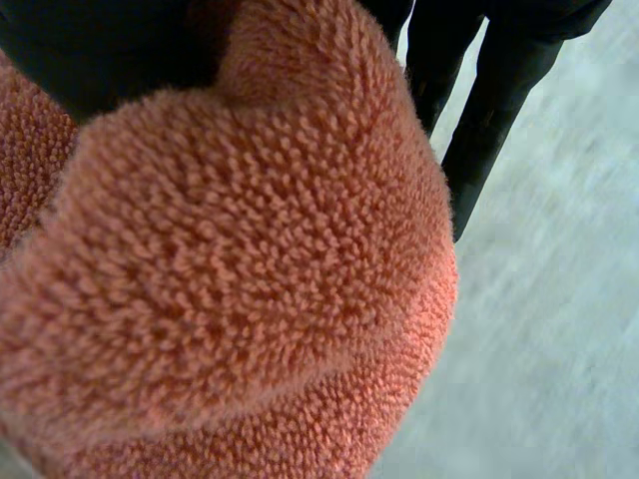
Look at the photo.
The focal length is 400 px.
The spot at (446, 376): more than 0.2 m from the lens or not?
Yep

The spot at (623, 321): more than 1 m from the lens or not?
Nope

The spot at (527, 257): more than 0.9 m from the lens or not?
Nope

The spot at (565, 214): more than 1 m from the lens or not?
Nope

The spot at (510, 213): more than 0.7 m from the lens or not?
Nope

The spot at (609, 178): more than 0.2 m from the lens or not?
Yep

